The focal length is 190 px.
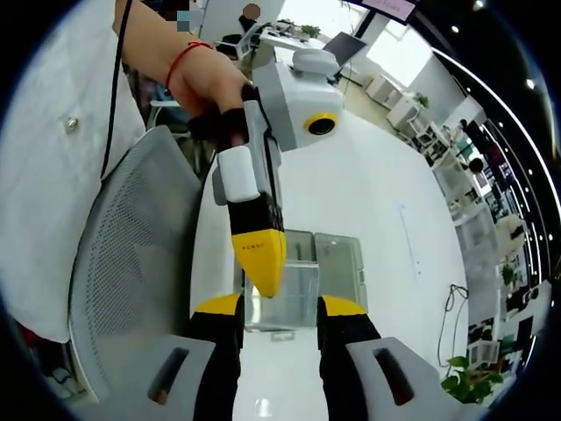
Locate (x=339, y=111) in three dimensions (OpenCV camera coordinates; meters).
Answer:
(0.045, -0.080, 0.123)

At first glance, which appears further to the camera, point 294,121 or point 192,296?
point 192,296

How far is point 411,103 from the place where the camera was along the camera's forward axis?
2.415 meters

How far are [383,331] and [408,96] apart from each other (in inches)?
167.51

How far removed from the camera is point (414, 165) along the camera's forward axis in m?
0.766

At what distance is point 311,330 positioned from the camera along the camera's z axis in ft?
0.924

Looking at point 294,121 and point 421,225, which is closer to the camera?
point 294,121

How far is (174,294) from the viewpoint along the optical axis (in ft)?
0.780

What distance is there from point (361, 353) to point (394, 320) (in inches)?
17.19

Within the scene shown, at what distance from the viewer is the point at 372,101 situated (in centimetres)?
345.5

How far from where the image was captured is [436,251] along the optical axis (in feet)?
1.720

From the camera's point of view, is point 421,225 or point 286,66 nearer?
point 286,66

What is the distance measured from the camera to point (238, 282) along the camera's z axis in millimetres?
283

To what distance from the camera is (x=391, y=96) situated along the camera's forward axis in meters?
3.272

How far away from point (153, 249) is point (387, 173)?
2.353ft

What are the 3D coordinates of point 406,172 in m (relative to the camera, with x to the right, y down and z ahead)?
(0.557, -0.189, 0.676)

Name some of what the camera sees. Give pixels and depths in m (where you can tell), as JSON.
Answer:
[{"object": "grey mesh chair", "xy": [132, 264]}, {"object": "box", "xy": [341, 264], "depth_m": 0.333}]

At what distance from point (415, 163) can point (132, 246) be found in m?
1.142
